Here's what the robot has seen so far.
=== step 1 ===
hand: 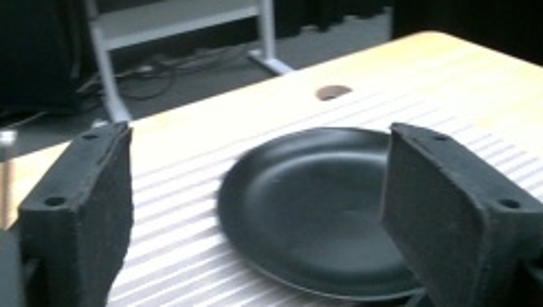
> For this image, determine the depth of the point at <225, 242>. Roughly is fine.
That's 403 mm.
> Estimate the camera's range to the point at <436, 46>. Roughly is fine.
Somewhere near 716 mm.
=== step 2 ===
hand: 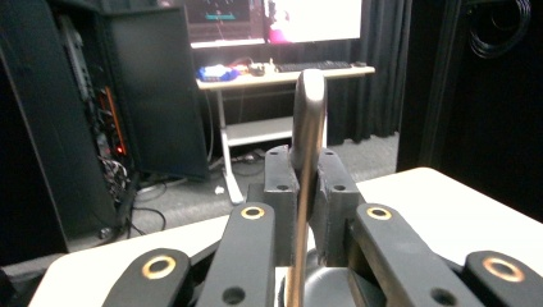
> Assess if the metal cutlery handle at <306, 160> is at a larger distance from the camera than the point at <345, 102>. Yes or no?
No.
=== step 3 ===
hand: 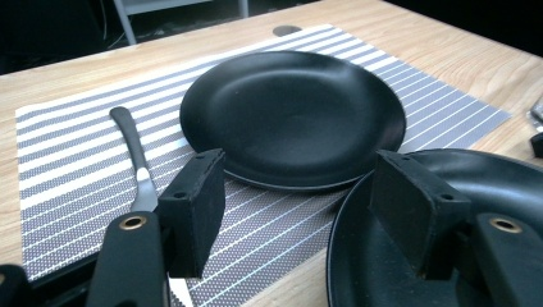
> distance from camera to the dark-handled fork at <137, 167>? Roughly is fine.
I'd estimate 238 mm.
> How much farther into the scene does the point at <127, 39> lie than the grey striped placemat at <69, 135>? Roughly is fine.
It's 1360 mm farther away.
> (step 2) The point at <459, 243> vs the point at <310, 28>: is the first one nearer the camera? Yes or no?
Yes.
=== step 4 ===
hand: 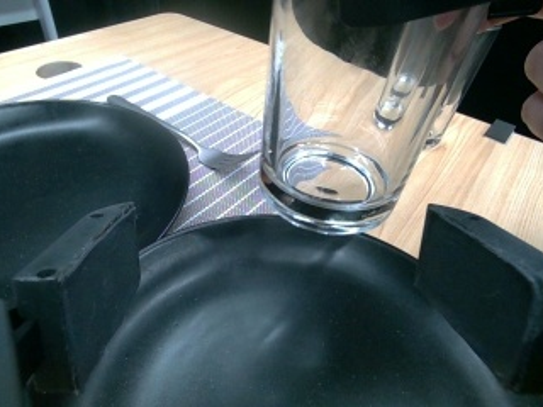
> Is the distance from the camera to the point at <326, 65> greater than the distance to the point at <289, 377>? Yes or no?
No.
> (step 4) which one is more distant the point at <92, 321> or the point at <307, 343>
The point at <307, 343>, it's more distant.
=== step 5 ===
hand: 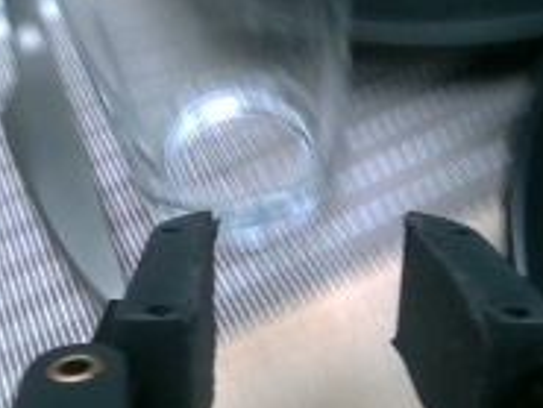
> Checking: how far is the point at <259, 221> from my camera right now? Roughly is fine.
I'd estimate 169 mm.
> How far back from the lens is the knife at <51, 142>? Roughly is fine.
The camera is 190 mm from the knife at <51, 142>.
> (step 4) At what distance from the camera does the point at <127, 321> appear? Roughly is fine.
Around 168 mm.
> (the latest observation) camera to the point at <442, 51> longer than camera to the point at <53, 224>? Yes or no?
Yes.
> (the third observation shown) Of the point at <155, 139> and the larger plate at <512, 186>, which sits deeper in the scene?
The point at <155, 139>, by depth.
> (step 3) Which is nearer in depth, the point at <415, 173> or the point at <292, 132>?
Going with the point at <415, 173>.
